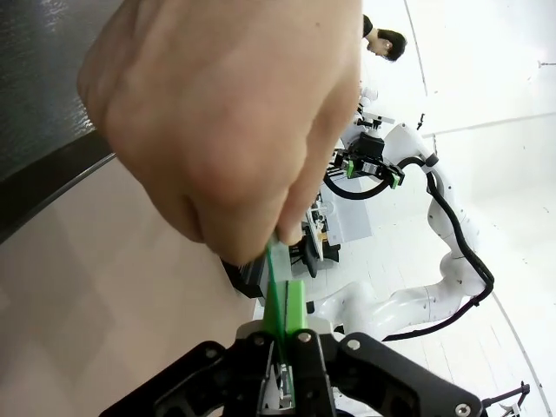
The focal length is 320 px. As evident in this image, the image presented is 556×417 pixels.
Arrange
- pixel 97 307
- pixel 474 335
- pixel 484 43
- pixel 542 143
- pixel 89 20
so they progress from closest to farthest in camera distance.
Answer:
1. pixel 97 307
2. pixel 89 20
3. pixel 474 335
4. pixel 484 43
5. pixel 542 143

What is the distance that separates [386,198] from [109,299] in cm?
459.5

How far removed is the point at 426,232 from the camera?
4.19 meters

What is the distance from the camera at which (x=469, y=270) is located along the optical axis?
28.07 inches

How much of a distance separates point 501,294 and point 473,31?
3295 millimetres

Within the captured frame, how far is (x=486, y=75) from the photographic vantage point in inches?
130.97

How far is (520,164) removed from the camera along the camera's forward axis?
3.90m

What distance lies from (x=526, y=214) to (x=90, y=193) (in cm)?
516.7

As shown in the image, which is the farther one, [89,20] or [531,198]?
[531,198]

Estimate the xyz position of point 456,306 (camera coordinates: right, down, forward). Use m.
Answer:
(0.501, 0.260, 0.758)

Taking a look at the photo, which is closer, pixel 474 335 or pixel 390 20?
pixel 474 335

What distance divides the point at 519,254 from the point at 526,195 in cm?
143.8

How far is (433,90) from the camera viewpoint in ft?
11.76

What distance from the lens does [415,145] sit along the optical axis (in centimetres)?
72.4

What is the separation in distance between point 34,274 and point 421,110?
437.7 cm

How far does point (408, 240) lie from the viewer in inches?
165.04

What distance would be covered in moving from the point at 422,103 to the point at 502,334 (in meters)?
2.98

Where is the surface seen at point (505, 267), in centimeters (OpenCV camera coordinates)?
(280.9, 66.6, 314.0)

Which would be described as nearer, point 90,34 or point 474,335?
point 90,34

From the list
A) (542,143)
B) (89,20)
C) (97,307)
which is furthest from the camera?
(542,143)

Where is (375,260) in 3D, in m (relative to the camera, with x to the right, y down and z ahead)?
(1.332, 0.638, 4.108)

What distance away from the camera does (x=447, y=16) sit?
3026mm

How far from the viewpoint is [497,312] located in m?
2.71
